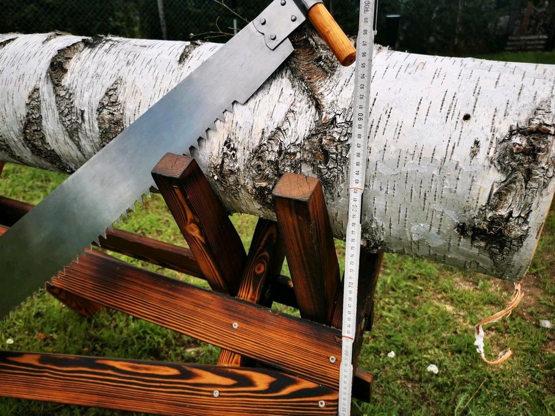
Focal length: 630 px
measured depth of the wooden saw handle: 706 mm
